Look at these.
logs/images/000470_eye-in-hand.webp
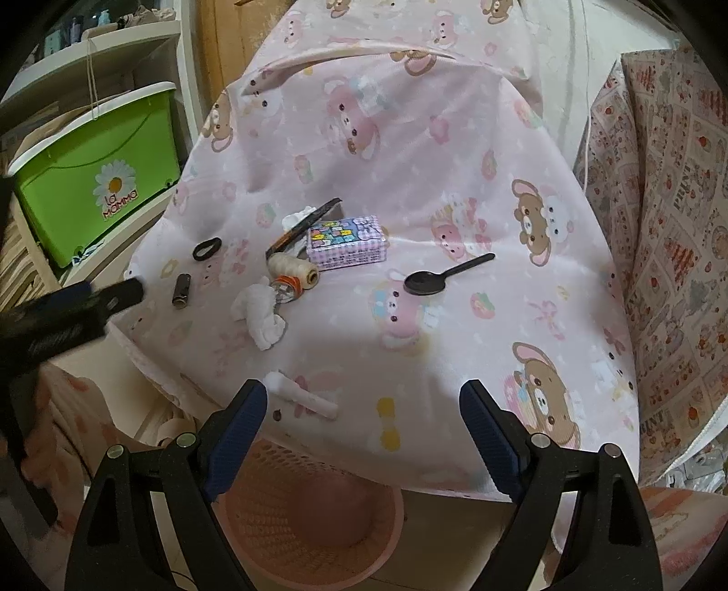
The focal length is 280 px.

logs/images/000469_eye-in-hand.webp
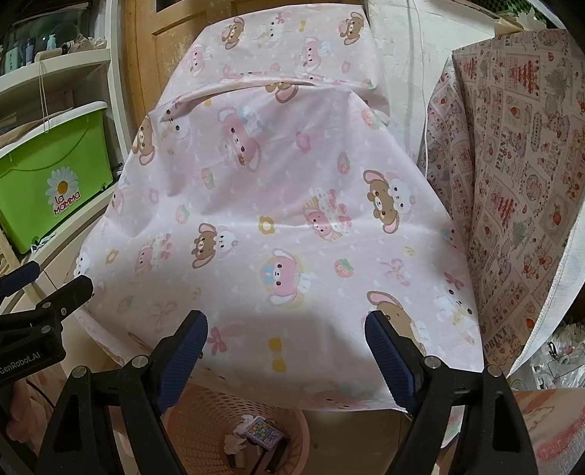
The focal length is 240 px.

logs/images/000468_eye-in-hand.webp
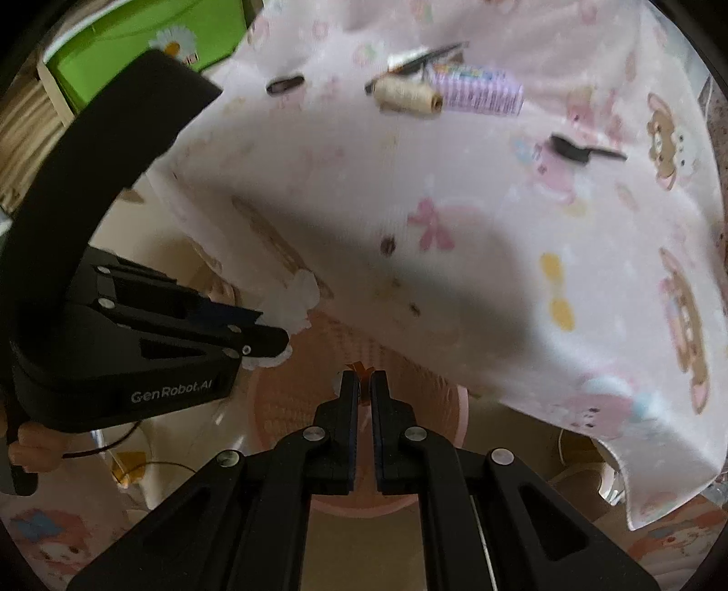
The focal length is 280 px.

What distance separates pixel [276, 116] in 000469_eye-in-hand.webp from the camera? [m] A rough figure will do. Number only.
0.26
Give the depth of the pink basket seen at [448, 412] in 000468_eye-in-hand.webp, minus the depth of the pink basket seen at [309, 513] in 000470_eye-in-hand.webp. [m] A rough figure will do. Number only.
-0.13
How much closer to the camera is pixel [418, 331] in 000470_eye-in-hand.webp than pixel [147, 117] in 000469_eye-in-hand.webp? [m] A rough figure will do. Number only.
0.10
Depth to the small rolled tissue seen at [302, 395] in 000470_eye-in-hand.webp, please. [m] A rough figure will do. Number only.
0.17
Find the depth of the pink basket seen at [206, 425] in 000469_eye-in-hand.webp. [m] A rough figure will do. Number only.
0.36
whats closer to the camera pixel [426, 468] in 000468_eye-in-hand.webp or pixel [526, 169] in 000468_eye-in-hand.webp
pixel [426, 468] in 000468_eye-in-hand.webp
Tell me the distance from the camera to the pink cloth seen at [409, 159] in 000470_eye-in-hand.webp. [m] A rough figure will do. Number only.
0.24
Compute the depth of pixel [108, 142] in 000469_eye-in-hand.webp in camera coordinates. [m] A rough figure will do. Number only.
0.57
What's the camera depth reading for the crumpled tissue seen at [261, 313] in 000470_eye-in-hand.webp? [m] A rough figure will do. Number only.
0.20
